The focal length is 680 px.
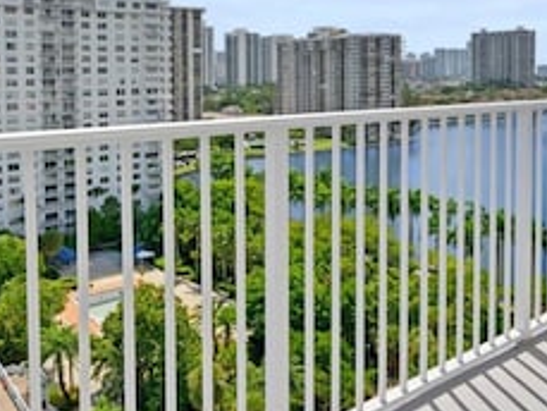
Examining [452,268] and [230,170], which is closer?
[230,170]

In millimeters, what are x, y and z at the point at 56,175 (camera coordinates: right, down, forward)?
(-571, -91, 1875)

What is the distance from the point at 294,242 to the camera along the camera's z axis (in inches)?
95.7

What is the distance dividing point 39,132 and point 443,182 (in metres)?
1.65

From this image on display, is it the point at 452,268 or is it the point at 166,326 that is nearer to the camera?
the point at 166,326

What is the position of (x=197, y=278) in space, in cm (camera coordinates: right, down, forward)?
(-25, 23, 242)

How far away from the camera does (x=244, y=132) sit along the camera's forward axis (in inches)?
80.9

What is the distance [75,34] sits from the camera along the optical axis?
541 centimetres

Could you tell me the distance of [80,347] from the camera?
1.93 m

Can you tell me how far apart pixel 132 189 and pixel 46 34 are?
3.66 meters

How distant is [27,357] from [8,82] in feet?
9.23

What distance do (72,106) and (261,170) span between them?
7.03ft

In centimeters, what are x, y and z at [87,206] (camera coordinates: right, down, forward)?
(-48, -1, 186)

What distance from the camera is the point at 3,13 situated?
5.18 m

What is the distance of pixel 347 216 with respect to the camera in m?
2.75

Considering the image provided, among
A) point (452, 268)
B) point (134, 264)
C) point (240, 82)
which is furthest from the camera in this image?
point (240, 82)

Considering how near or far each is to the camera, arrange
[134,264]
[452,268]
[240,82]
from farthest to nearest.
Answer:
[240,82], [452,268], [134,264]

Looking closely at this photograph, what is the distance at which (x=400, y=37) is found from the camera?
961cm

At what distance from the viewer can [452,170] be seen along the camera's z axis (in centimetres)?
279

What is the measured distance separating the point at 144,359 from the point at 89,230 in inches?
37.0

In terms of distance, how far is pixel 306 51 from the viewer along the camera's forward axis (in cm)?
974

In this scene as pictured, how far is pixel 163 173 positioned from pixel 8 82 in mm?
2668
